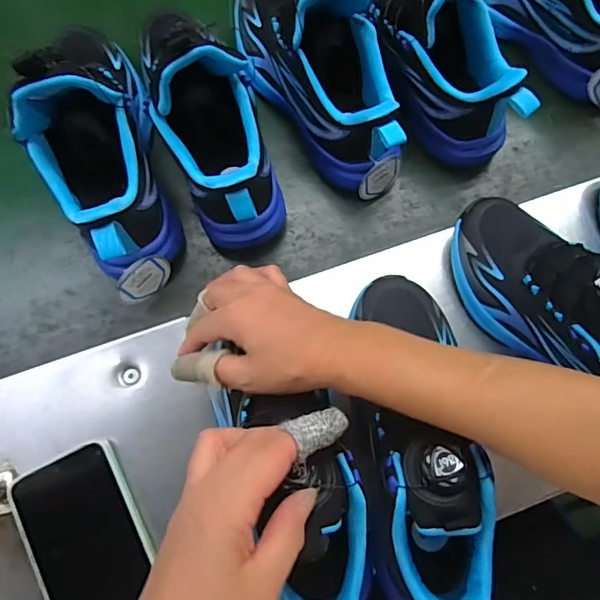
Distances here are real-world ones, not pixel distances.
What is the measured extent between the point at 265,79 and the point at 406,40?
0.467ft

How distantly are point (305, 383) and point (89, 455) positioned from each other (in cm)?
19.7

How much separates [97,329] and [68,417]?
7.8cm

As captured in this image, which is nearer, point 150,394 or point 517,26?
point 150,394

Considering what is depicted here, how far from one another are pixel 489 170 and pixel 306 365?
31.2cm

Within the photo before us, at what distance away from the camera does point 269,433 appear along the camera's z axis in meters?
0.280

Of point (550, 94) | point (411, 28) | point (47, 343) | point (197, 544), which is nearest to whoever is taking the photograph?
point (197, 544)

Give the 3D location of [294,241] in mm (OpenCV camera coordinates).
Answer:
(-3, -55, 471)

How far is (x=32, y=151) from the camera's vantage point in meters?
0.387

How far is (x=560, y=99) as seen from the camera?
50.8cm

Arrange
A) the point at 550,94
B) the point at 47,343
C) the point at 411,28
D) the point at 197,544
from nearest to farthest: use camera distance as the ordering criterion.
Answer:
the point at 197,544 → the point at 411,28 → the point at 47,343 → the point at 550,94

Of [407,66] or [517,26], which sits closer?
[407,66]

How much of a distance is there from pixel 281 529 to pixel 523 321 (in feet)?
0.777

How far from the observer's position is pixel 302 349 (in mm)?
312

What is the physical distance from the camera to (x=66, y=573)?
384 millimetres

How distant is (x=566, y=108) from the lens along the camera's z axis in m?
0.506

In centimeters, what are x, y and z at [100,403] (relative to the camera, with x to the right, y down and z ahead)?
(-15.6, 8.2, 42.1)

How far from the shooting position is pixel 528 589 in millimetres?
401

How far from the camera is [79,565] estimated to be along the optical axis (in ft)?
1.262

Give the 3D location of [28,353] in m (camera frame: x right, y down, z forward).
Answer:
(-0.228, 0.045, 0.456)

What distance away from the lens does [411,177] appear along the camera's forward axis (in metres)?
0.492

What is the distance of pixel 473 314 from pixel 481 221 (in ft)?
0.256

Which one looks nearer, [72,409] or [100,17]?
[72,409]
